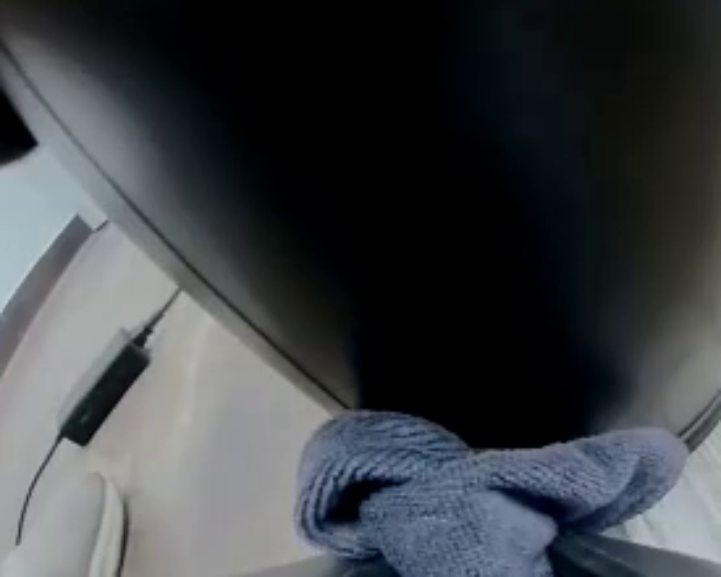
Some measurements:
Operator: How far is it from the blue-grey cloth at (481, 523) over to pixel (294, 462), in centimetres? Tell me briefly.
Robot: approx 16.5 centimeters
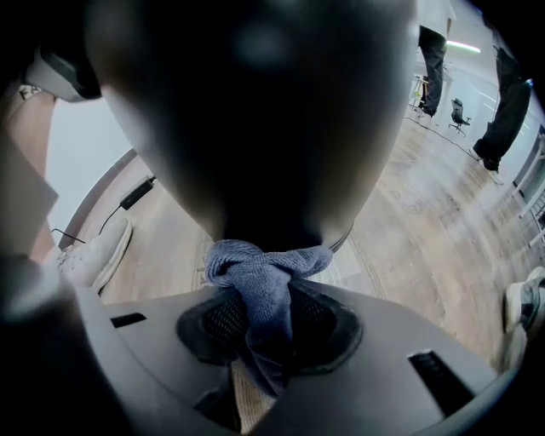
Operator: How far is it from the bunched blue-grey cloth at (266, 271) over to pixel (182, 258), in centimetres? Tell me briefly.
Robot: approx 14.7 centimeters
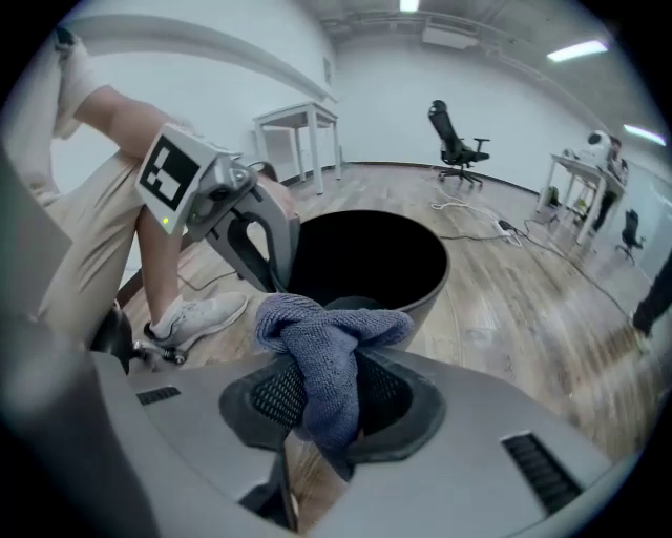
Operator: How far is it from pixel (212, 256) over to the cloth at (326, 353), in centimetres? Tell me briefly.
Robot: approx 87.0 centimeters
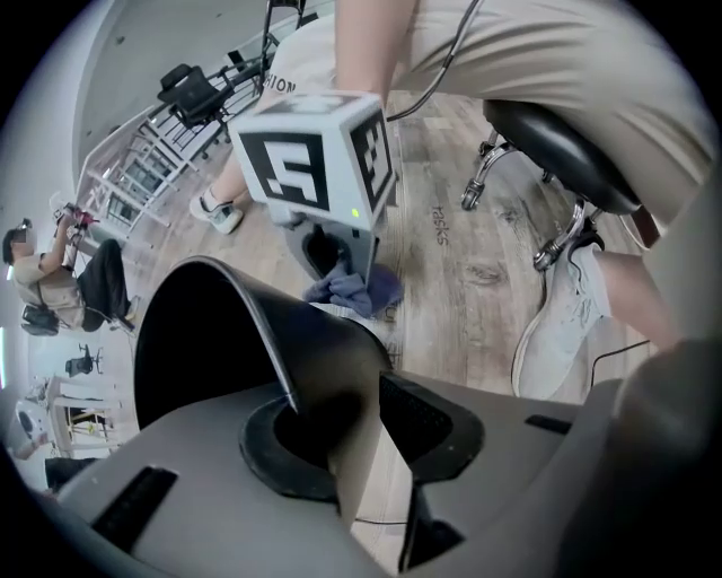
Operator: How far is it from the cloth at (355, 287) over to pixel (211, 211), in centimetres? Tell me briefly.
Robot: approx 58.0 centimeters
